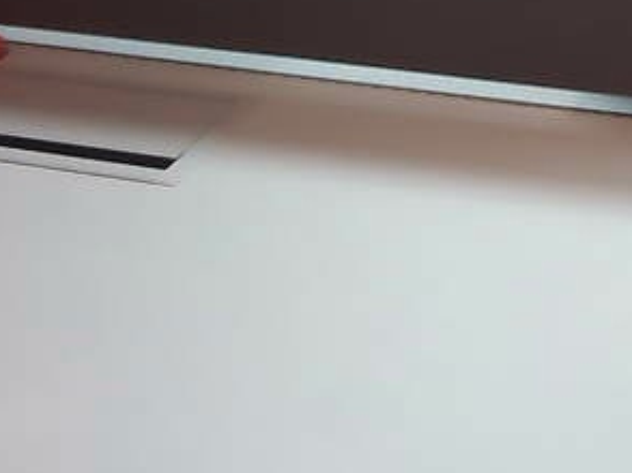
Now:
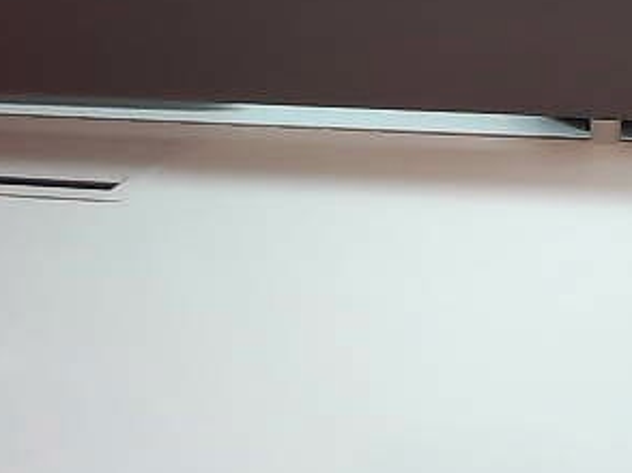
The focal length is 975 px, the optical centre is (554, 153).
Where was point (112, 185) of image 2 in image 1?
[168, 163]
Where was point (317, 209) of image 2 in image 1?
[373, 209]
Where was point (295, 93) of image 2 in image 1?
[353, 54]
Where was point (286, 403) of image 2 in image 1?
out of view
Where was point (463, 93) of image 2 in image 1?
[529, 68]
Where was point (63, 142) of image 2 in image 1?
[116, 93]
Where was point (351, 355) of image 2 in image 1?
[404, 429]
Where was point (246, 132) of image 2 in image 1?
[302, 88]
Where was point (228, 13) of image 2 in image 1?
out of view
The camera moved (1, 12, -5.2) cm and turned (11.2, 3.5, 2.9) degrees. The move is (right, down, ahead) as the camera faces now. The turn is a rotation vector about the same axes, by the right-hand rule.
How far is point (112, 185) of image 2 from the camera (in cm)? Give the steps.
Same point in image 1: (168, 163)
Lens distortion: small
Corrected for the turn = (168, 163) rotated by (-11.2, -3.5, -2.9) degrees = (93, 382)
Disparity in y = 382 - 185 = 197 px
Pixels from centre = 382 - 153 = 229 px
Depth = (focal length * move down - pixels from centre * move ahead) / disparity = (975 * 12 - 229 * (-5.2)) / 197 = (11700 - (-1190.8)) / 197 = 12890.8 / 197 = 65.4 cm
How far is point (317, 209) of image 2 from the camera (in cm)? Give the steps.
Same point in image 1: (373, 209)
Lens distortion: small
Corrected for the turn = (373, 209) rotated by (-11.2, -3.5, -2.9) degrees = (312, 418)
Disparity in y = 418 - 209 = 209 px
Pixels from centre = 418 - 153 = 265 px
Depth = (focal length * move down - pixels from centre * move ahead) / disparity = (975 * 12 - 265 * (-5.2)) / 209 = (11700 - (-1378)) / 209 = 13078 / 209 = 62.6 cm
